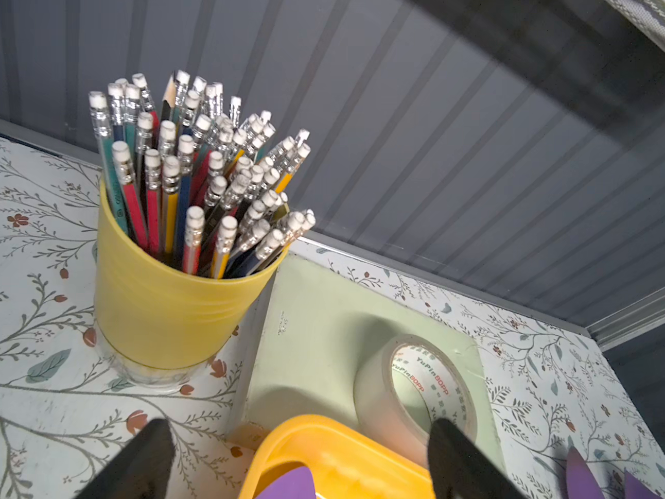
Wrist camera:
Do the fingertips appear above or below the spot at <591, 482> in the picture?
Above
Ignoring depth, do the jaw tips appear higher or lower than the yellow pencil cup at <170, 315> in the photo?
Lower
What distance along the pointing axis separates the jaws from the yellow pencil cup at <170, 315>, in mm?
Approximately 94 mm
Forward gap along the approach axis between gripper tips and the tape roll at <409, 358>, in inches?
Approximately 7.5 in
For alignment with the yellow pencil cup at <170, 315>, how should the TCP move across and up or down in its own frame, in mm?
Left: 72 mm / down: 36 mm
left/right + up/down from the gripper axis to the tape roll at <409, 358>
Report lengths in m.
Right: 0.109 m / down: 0.162 m
